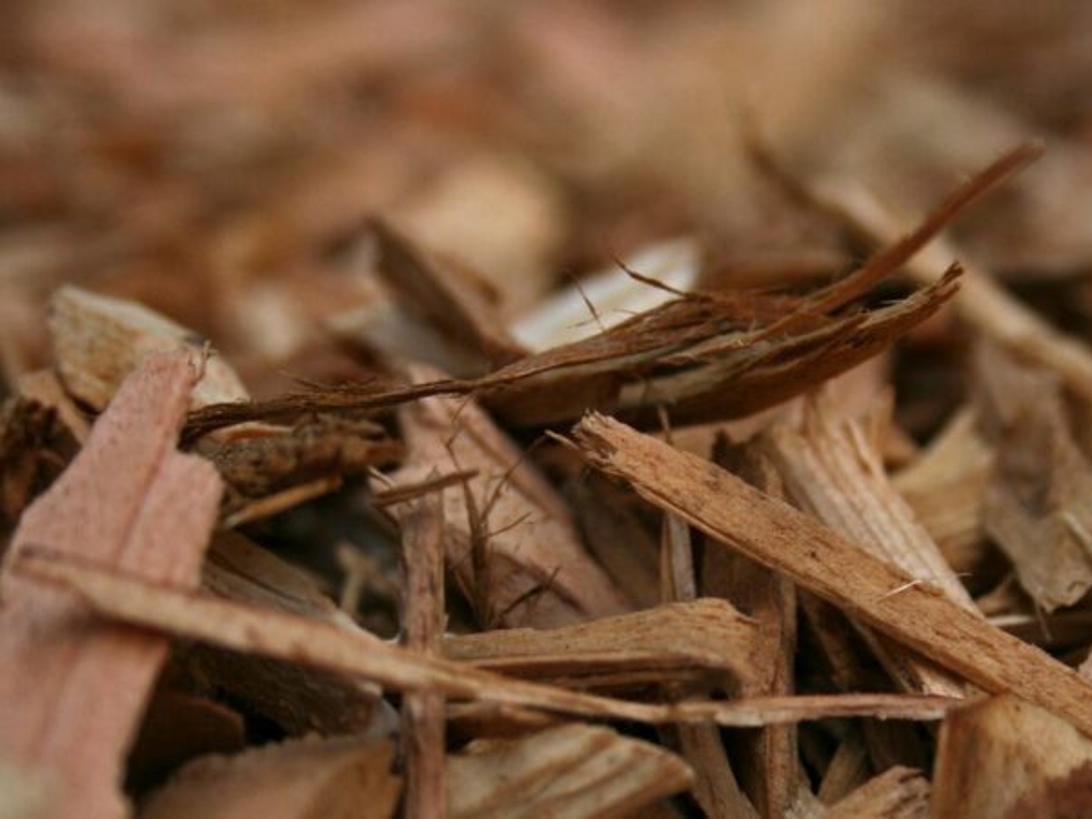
Q1. Distance of the pointed wood shard at pixel (907, 612) relative to the dry wood stick at pixel (417, 665) in millimeters?
A1. 40 mm.

Q2. Estimate the real-world distance between the spot at pixel (583, 519) and the spot at pixel (563, 659). In millimeters, please.
A2. 28 mm.

Q3. How far off is the pointed wood shard at pixel (907, 612) from whoever took this picture in millimeters?
A3. 167 mm.

Q4. depth from camera for the dry wood stick at pixel (417, 665)
In millimeters, please.
A4. 151 mm.

Q5. Depth-wise, the spot at pixel (950, 381) or the spot at pixel (590, 601): which comes first?
A5. The spot at pixel (590, 601).

Q6. Which lies at a shorter distance from the camera: the spot at pixel (583, 519) or the spot at pixel (563, 659)?
A6. The spot at pixel (563, 659).

